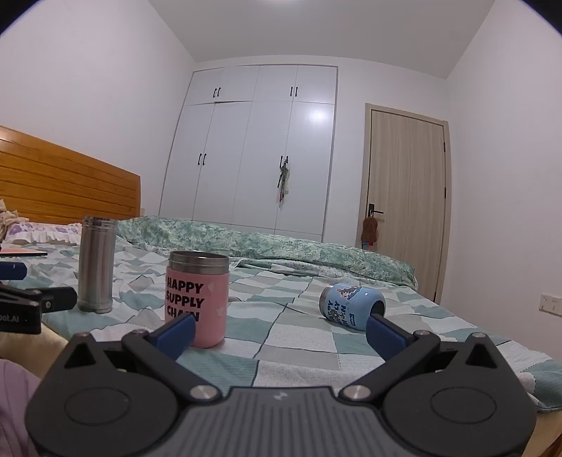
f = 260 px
viewer distance to the spot at pixel <179, 283>: 0.28 m.
the spot at pixel <436, 104> distance from the spot at pixel <424, 127>: 0.39 m.
camera range to the spot at pixel <321, 88>: 2.26 m.
